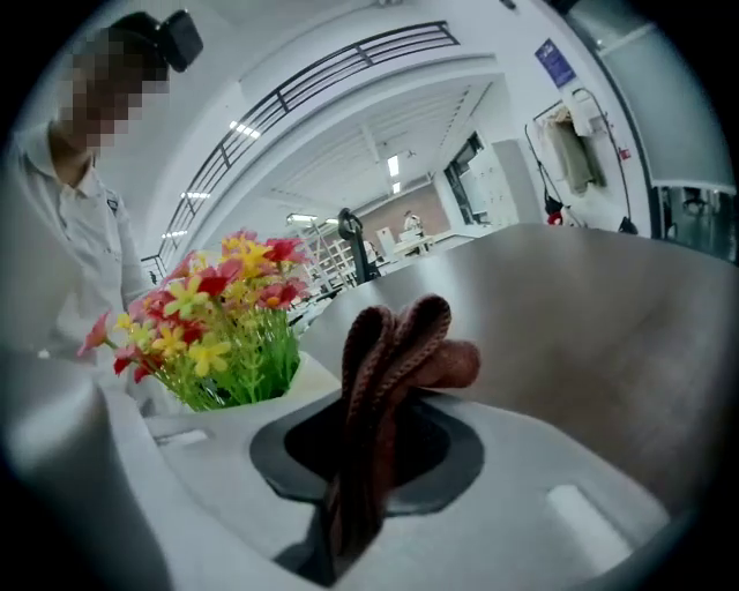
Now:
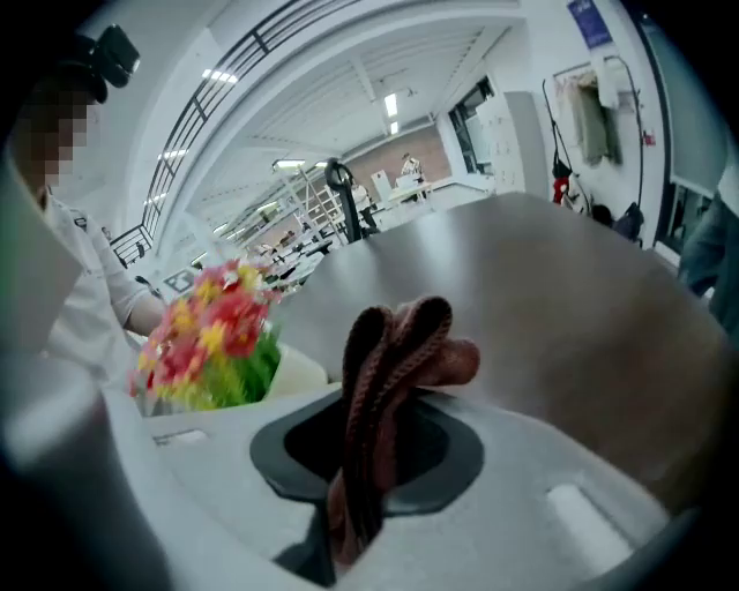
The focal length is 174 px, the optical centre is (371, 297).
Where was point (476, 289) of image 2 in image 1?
[504, 298]
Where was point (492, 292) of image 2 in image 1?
[520, 297]
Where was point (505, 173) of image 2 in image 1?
[500, 219]
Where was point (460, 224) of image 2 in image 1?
[471, 254]
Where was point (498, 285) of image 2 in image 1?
[524, 291]
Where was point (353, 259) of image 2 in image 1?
[369, 293]
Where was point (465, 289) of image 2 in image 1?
[493, 299]
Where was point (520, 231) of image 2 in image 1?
[530, 250]
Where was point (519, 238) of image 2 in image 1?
[530, 255]
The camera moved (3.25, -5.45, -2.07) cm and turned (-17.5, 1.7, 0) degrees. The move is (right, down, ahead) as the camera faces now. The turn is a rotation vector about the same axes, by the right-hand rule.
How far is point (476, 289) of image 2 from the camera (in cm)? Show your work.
In image 1: (504, 298)
Lens distortion: too large to triangulate
Depth ~ 23.8 cm
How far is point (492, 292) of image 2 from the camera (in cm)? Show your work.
In image 1: (520, 297)
Lens distortion: too large to triangulate
Depth ~ 22.1 cm
